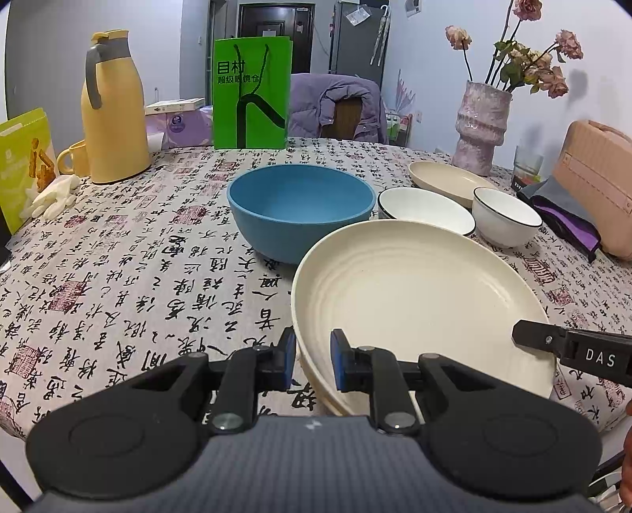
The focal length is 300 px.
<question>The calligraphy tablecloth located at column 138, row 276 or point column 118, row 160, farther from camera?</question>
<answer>point column 118, row 160</answer>
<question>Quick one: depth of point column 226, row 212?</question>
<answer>about 396 millimetres</answer>
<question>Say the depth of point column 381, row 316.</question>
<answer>about 205 millimetres</answer>
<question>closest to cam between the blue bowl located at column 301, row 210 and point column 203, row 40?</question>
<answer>the blue bowl located at column 301, row 210</answer>
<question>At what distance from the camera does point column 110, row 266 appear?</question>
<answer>about 285 millimetres</answer>
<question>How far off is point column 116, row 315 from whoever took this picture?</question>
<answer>about 230 millimetres</answer>
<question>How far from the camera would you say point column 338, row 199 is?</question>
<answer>about 345 millimetres</answer>
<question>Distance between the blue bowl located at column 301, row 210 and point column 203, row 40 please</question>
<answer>about 3592 millimetres</answer>
